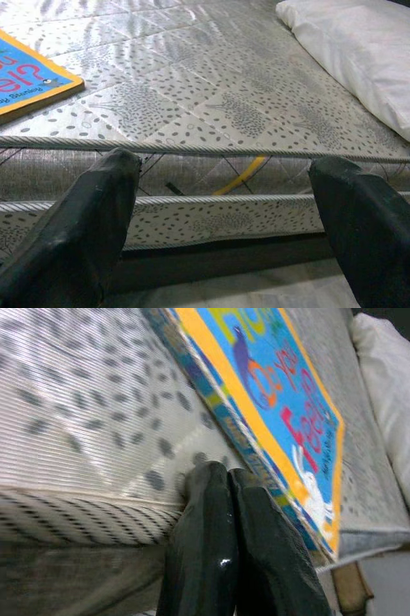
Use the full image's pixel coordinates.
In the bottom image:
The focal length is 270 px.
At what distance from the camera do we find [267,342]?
181mm

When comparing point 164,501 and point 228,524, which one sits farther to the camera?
point 164,501

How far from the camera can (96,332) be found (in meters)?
0.095

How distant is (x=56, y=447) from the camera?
0.233ft

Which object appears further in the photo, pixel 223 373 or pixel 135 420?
pixel 223 373

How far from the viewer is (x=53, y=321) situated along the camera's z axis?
8.4cm

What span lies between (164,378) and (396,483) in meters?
0.716

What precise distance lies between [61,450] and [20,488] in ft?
0.046

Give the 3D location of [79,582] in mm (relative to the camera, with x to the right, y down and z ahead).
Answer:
(-34, 32, 70)

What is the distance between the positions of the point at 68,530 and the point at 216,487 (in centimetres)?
4.0

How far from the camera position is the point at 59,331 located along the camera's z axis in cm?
8.5

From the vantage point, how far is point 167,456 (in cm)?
9.8

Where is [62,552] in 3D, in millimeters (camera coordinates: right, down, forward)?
(-37, 23, 68)

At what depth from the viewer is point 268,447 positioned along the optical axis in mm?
133

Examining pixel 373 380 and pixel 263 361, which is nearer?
pixel 263 361

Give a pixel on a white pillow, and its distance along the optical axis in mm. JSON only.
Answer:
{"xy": [382, 390], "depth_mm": 748}

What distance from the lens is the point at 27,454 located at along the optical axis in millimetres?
66

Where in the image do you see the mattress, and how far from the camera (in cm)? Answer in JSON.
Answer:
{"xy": [74, 405], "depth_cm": 7.9}

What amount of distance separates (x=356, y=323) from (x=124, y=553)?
3.312ft

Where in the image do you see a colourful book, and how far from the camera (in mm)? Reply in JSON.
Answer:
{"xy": [279, 405], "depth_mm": 161}
